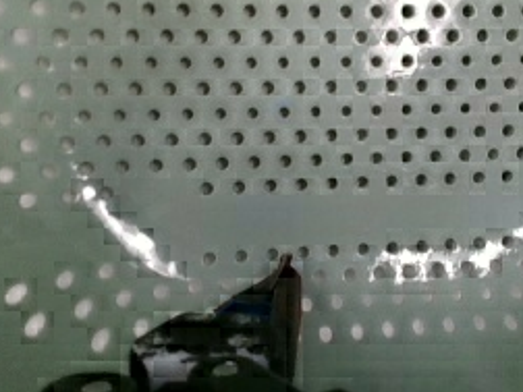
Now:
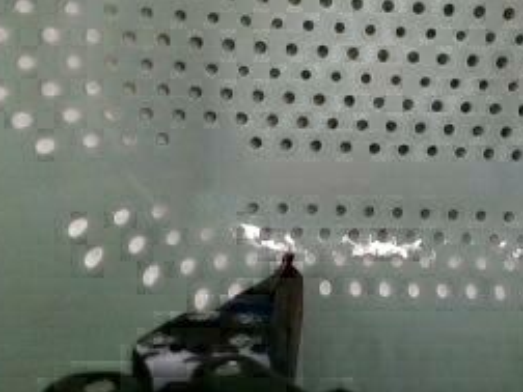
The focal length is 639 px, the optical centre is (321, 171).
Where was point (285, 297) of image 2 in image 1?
on the gripper
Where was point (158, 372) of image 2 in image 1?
on the gripper
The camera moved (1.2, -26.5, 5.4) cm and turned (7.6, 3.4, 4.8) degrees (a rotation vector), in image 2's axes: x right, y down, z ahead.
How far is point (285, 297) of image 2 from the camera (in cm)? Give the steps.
Match in image 1: it moves with the camera, so can't triangulate
Estimated depth ~ 13.7 cm
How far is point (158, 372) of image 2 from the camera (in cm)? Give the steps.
Match in image 1: it moves with the camera, so can't triangulate
Estimated depth ~ 10.7 cm
